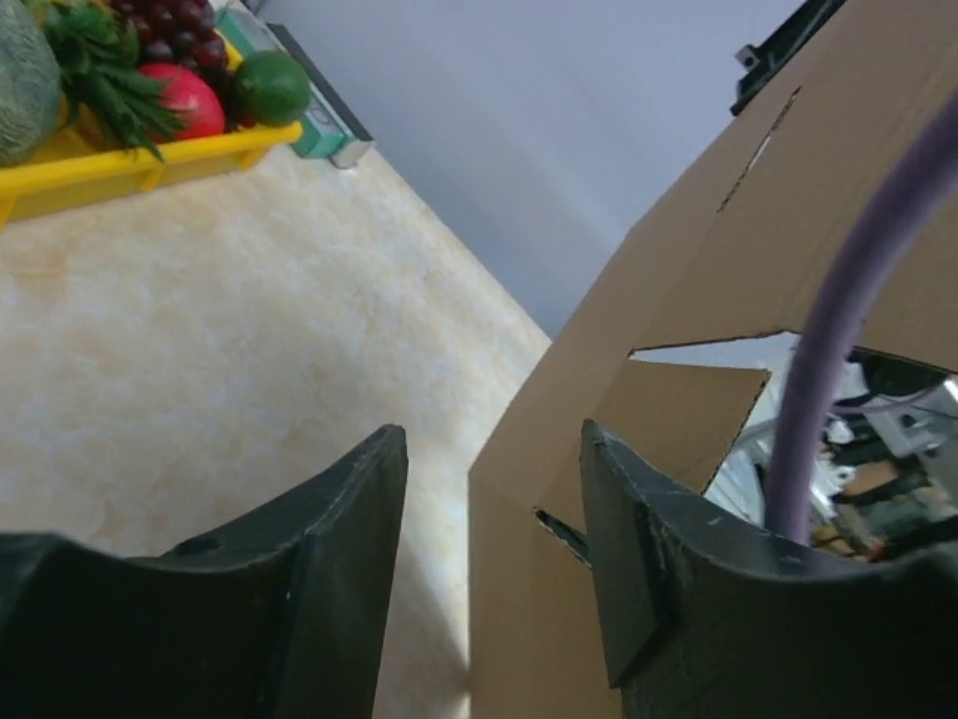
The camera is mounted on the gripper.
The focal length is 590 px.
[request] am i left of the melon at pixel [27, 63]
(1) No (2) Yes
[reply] (1)
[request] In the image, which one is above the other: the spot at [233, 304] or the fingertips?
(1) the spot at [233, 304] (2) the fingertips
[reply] (1)
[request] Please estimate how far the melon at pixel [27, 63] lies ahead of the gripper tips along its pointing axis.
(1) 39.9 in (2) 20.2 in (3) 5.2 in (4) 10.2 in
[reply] (4)
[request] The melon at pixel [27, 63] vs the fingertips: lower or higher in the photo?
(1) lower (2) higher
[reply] (2)
